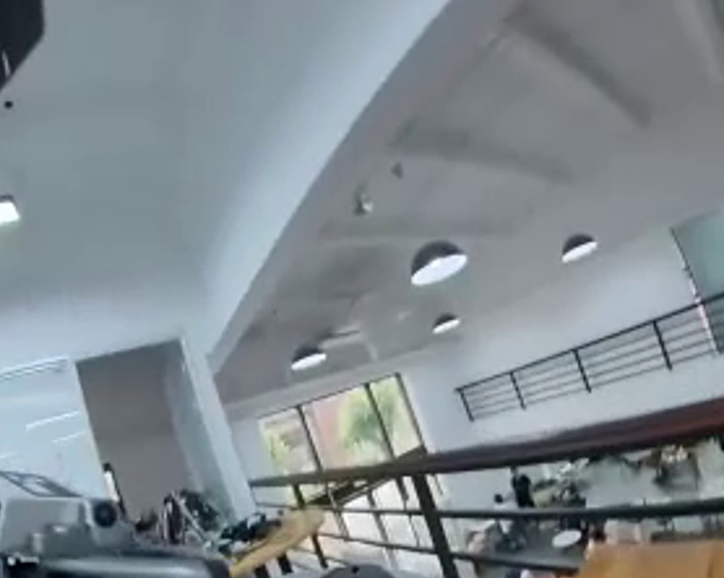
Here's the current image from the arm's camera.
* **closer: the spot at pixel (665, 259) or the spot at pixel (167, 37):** the spot at pixel (167, 37)
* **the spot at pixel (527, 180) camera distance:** 4.7m
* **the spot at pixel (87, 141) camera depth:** 2.2m
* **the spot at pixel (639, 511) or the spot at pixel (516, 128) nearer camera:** the spot at pixel (639, 511)
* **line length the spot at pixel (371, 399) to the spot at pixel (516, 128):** 4.8m
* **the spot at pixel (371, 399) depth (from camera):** 6.8m
